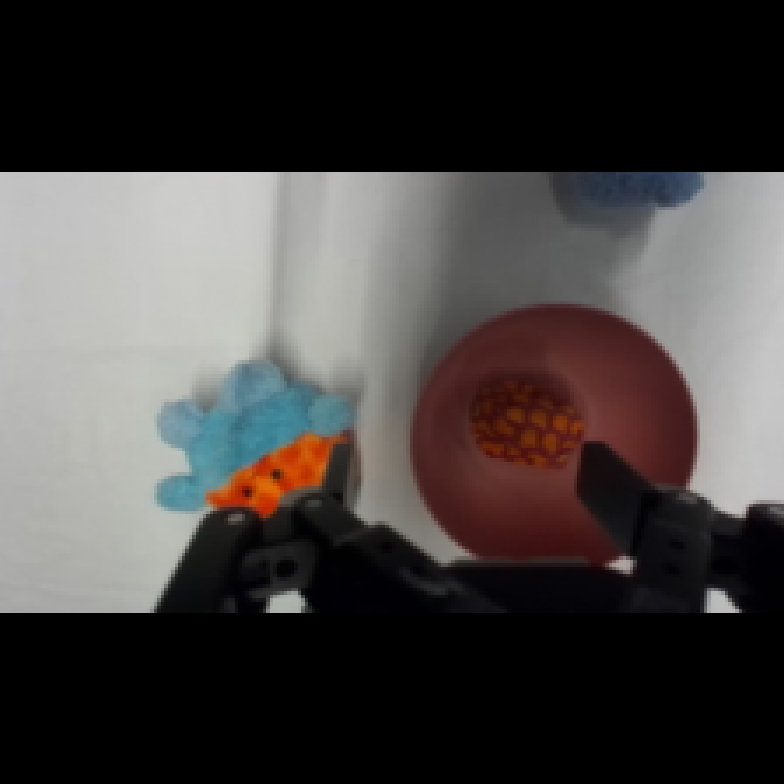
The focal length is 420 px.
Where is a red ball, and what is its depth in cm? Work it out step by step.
Location: (523, 421)
Opposite edges: (474, 409), (579, 439)
Span in pixels = sqrt((579 - 474)^2 + (439 - 409)^2) = 109 px
Real span: about 7.8 cm
Distance from the camera = focal length * real span / span in pixels = 420 * 7.8 / 109 = 30.1 cm
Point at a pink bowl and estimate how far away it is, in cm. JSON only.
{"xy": [656, 376], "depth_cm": 26.9}
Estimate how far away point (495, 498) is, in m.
0.331
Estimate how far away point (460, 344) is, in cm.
26.4
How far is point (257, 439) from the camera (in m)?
0.282
